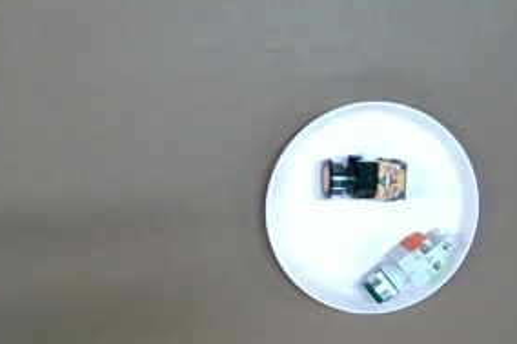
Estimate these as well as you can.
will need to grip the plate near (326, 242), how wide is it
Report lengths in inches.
It measures about 7.3 in.

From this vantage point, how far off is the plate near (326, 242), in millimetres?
Somewhere near 623 mm.

